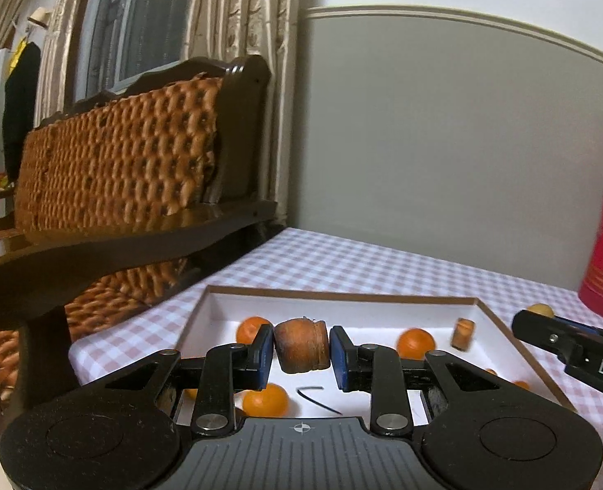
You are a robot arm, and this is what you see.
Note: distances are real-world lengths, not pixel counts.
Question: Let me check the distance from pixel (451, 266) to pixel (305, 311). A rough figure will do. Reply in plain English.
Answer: Pixel (451, 266) and pixel (305, 311) sit about 14 inches from each other.

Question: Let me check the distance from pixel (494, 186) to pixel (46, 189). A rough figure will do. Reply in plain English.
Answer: Pixel (494, 186) and pixel (46, 189) sit about 57 inches from each other.

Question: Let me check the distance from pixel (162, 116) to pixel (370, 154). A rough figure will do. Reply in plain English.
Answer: Pixel (162, 116) and pixel (370, 154) sit about 19 inches from each other.

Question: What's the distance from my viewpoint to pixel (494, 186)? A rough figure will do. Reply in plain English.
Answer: The z-distance from the camera to pixel (494, 186) is 21 inches.

